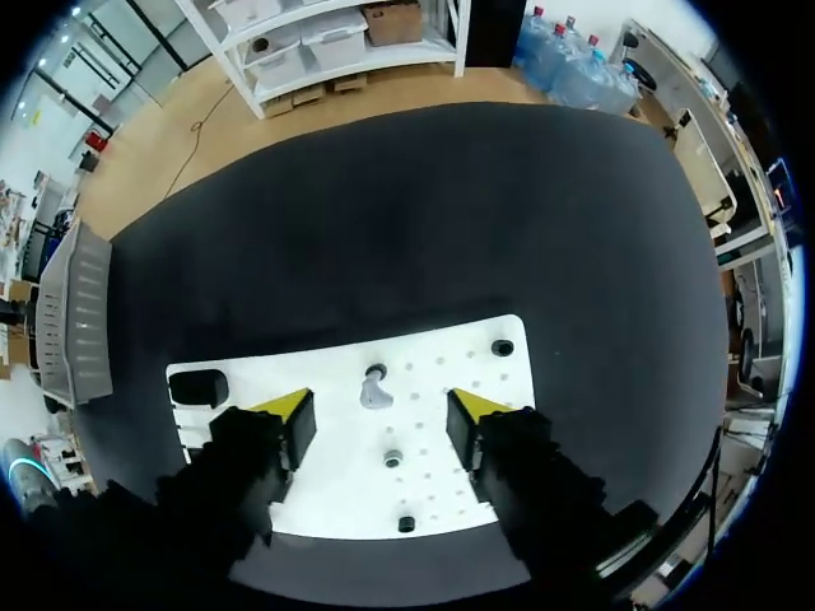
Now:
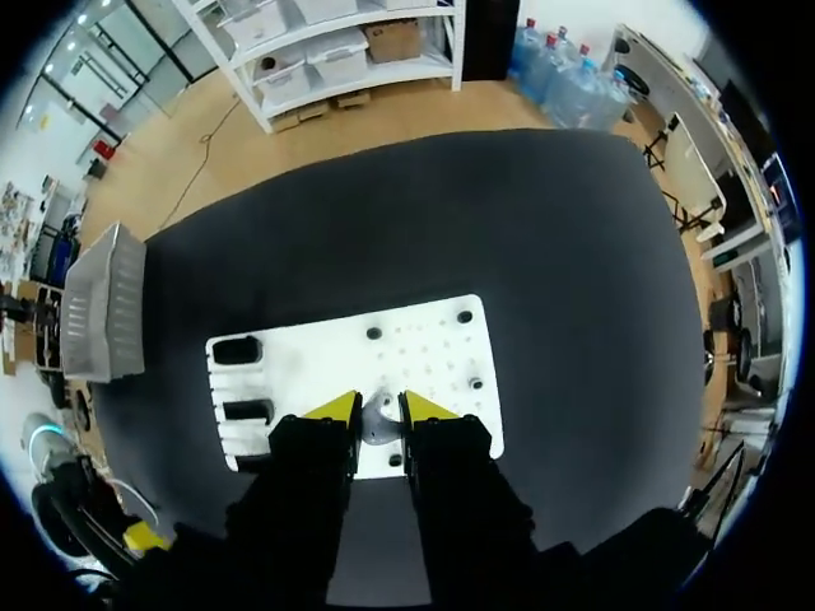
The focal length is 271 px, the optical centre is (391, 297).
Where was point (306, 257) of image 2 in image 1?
[285, 260]
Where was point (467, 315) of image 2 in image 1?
[506, 345]
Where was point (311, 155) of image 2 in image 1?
hidden
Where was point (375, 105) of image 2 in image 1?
[372, 89]
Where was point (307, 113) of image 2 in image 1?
[301, 98]
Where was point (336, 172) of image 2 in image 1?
[328, 147]
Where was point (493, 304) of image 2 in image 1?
[534, 324]
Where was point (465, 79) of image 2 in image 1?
[468, 65]
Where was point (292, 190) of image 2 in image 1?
[270, 171]
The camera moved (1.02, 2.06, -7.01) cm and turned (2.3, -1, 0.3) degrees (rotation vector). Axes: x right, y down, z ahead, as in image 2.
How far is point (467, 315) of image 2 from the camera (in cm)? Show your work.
Same point in image 1: (506, 345)
Lens distortion: too large to triangulate
Estimated depth ≈ 22.5 cm
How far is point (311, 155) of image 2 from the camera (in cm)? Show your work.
Same point in image 1: hidden, so can't triangulate
Estimated depth ≈ 120.6 cm
